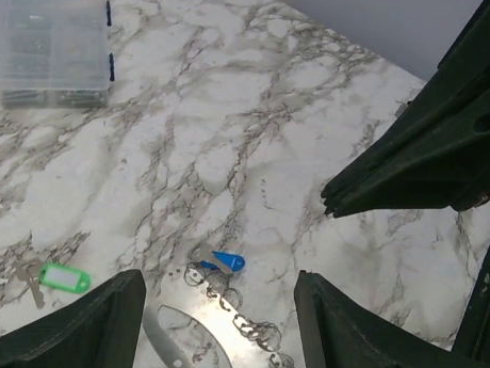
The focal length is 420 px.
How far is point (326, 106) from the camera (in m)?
0.607
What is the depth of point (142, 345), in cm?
38.3
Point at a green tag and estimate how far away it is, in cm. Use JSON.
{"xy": [67, 278], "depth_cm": 39.9}
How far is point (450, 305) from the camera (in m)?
0.465
